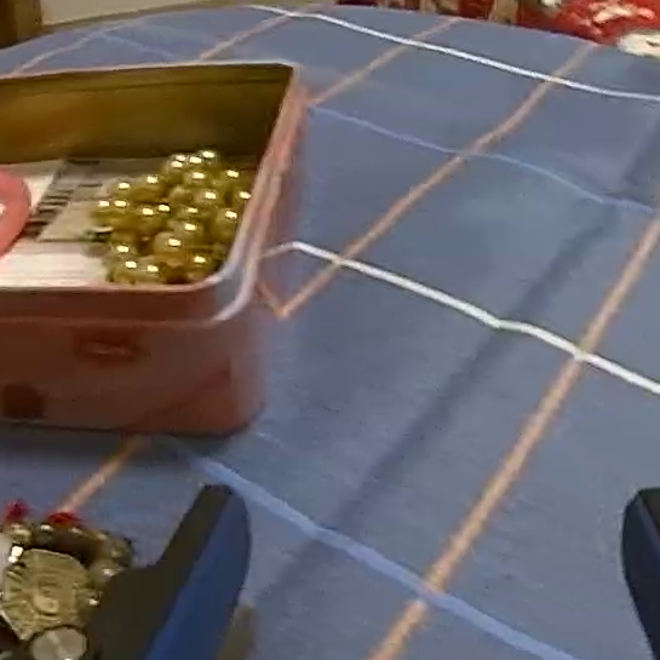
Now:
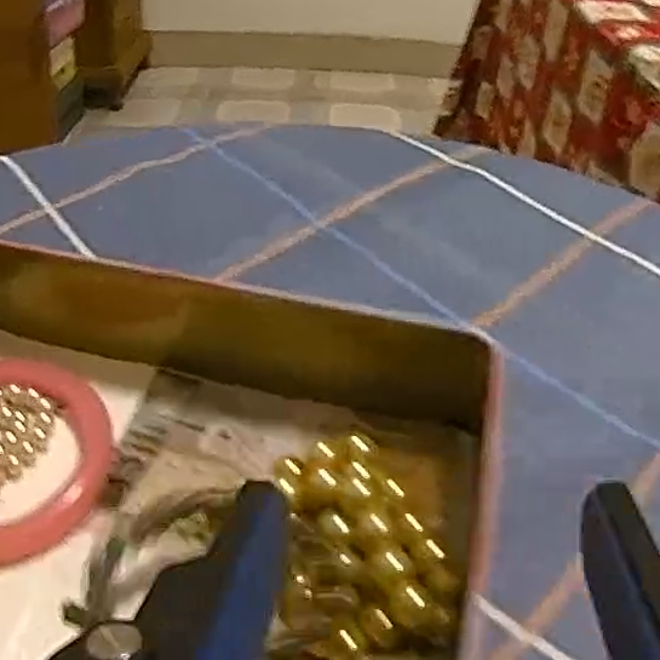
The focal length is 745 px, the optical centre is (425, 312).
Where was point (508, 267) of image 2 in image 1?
[337, 67]
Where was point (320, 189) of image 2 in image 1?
[186, 43]
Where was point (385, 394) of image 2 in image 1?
[230, 134]
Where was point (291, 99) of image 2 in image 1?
hidden
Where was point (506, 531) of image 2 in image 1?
[328, 206]
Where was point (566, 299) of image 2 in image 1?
[384, 80]
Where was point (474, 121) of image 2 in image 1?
hidden
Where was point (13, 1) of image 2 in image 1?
out of view
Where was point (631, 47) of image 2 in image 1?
out of view
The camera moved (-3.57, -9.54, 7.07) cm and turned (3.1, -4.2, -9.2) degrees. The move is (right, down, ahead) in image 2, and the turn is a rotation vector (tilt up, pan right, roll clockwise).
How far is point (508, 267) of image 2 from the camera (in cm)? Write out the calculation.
In image 1: (337, 67)
Lens distortion: too large to triangulate
Depth ≈ 32.4 cm
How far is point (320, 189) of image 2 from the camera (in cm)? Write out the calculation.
In image 1: (186, 43)
Lens distortion: too large to triangulate
Depth ≈ 35.2 cm
